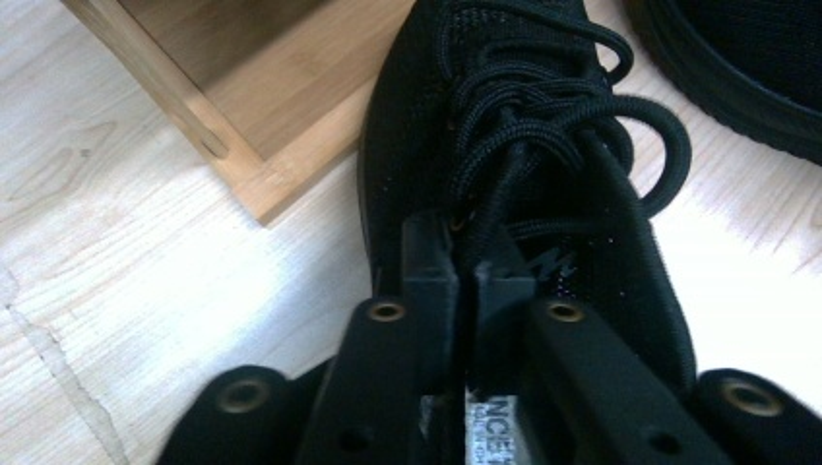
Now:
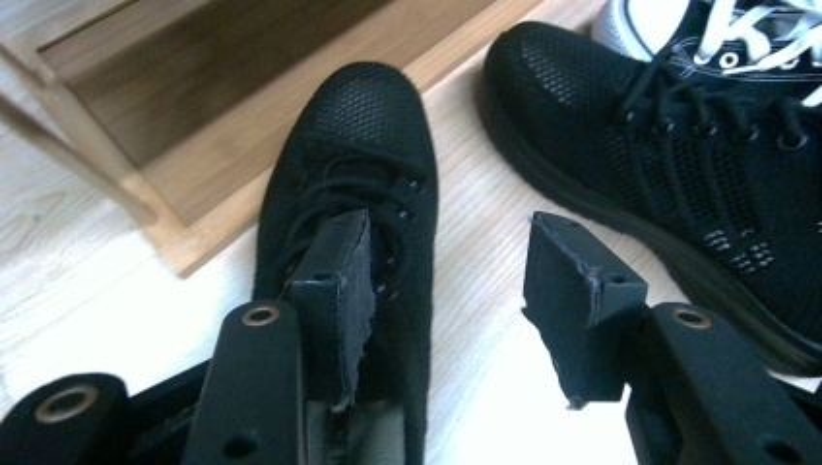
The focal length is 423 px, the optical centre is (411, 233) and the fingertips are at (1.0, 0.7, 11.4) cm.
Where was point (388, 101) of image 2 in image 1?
out of view
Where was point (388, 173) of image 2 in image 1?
[569, 64]
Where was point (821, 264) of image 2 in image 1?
out of view
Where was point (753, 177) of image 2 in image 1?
out of view
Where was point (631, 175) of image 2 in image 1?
out of view
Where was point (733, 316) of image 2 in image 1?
out of view
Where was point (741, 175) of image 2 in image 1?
out of view
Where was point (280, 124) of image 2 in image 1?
[372, 33]
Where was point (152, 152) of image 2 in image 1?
[215, 70]
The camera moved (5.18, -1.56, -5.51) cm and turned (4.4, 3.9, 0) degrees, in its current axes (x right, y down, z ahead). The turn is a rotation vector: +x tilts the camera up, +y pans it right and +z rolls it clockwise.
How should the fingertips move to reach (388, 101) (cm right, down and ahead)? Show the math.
In image 1: out of view, so can't triangulate
Depth by eye: about 22.6 cm
Right of the camera = (x - centre x) * depth / focal length = (388 - 411) * 22.6 / 423 = -1.2 cm
Down from the camera = (y - centre y) * depth / focal length = (101 - 233) * 22.6 / 423 = -7.1 cm
Offset = (right, down, depth) - fingertips = (-1.2, -7.1, 22.6) - (1.0, 0.7, 11.4) = (-2.2, -7.8, 11.2) cm
If I closed now, would that point be between the fingertips? no
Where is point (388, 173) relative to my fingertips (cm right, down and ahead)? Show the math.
In image 1: (569, 64)
Lens distortion: small
Without the rotation = (569, 64) rotated by (-4.4, -3.9, 0) degrees = (533, 104)
Disparity in x = 533 - 388 = 145 px
Pixels from centre = 533 - 411 = 122 px
Depth = (focal length * move right - pixels from centre * move ahead) / disparity = (423 * 5.18 - 122 * (-5.51)) / 145 = (2191.14 - (-672.22)) / 145 = 2863.36 / 145 = 19.7 cm
Right of the camera = (x - centre x) * depth / focal length = (388 - 411) * 19.7 / 423 = -1.1 cm
Down from the camera = (y - centre y) * depth / focal length = (173 - 233) * 19.7 / 423 = -2.8 cm
Offset = (right, down, depth) - fingertips = (-1.1, -2.8, 19.7) - (1.0, 0.7, 11.4) = (-2.1, -3.5, 8.3) cm
If I closed now, would that point be between the fingertips? no
